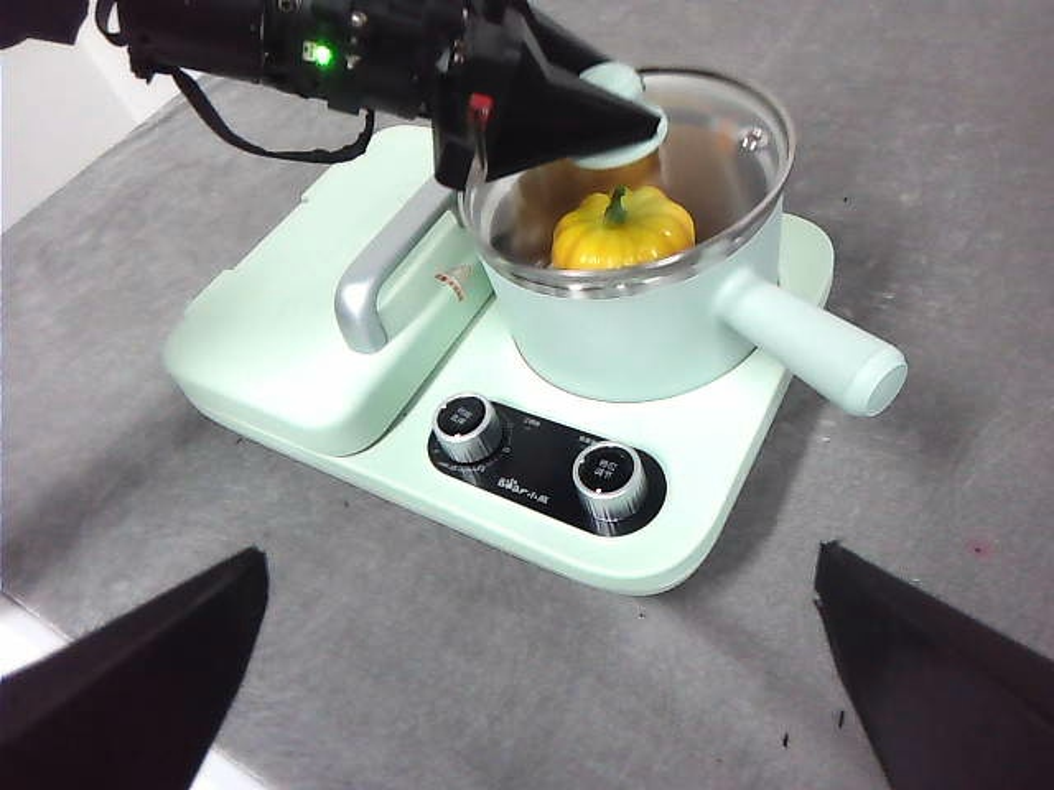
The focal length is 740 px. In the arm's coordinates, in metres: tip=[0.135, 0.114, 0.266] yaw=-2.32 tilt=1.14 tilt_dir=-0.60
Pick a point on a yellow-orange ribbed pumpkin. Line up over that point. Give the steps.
Yellow-orange ribbed pumpkin: pixel (621, 229)
Going straight down, the gripper lands: below the picture
Error right in the picture: about 0.004 m
Error up in the picture: about 0.273 m
Picture right, in the arm's axes = (cos(yaw), sin(yaw)) = (cos(-2.32), sin(-2.32)) = (-0.681, -0.732)
Picture up, in the arm's axes = (-sin(yaw), cos(yaw)) = (0.732, -0.681)
Move = error right * picture right + error up * picture up = 0.004 * (-0.681, -0.732) + 0.273 * (0.732, -0.681) = (0.197, -0.189) m
Target = tip + move = (0.135, 0.114) + (0.197, -0.189) = (0.332, -0.075) m
Length of the move = sqrt(0.197^2 + (-0.189)^2) = 0.273 m
Lined up to begin with (within 0.02 m)? 0.273 >= 0.02, so no
